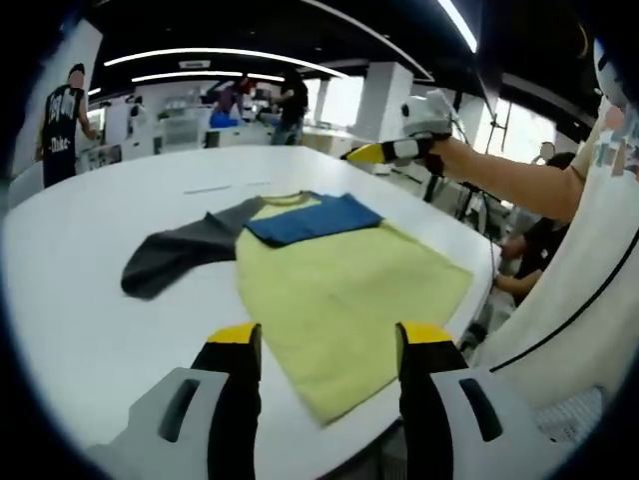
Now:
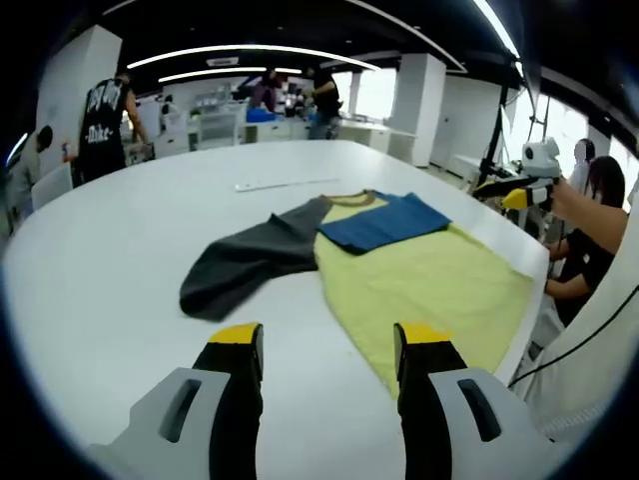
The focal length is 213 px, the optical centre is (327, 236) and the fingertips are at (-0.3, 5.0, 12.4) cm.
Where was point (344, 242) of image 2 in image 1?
[265, 236]
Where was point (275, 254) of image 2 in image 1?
[202, 245]
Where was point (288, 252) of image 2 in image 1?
[214, 244]
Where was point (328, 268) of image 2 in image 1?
[245, 258]
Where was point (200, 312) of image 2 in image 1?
[136, 292]
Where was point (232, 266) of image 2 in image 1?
[165, 254]
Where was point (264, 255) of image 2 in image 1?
[192, 246]
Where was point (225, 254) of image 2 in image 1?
[161, 244]
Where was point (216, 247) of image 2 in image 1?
[154, 238]
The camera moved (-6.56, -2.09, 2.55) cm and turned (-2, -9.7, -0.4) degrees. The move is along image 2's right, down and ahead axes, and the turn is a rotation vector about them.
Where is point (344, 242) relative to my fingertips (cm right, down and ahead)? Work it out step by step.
In image 1: (265, 236)
Lens distortion: small
With the camera's turn undone = (265, 236) rotated by (2, 9.7, 0.4) degrees = (303, 228)
Parallax in x = 303 - 344 = -41 px
Pixels from centre = 303 - 327 = -24 px
Depth = (focal length × move right - pixels from centre × move ahead) / parallax = (213 × (-6.56) - (-24) × 2.55) / (-41) = (-1397.28 - (-61.2)) / (-41) = -1336.08 / (-41) = 32.6 cm
Right of the camera = (x - centre x) × depth / focal length = (344 - 327) × 32.6 / 213 = 2.6 cm
Down from the camera = (y - centre y) × depth / focal length = (242 - 236) × 32.6 / 213 = 0.9 cm
From the fingertips = (right, down, depth) - fingertips = (2.6, 0.9, 32.6) - (-0.3, 5.0, 12.4) = (2.9, -4.1, 20.2) cm
If I closed now, would that point be between the fingertips? no
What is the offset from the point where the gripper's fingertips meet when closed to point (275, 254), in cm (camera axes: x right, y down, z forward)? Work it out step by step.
In image 1: (202, 245)
Lens distortion: too large to triangulate
Estimated depth ≈ 26.2 cm
Right of the camera ≈ -6.7 cm
Down from the camera ≈ 2.2 cm
From the fingertips = (right, down, depth) - fingertips = (-6.7, 2.2, 26.2) - (-0.3, 5.0, 12.4) = (-6.4, -2.8, 13.8) cm
If I closed now, would that point be between the fingertips? no
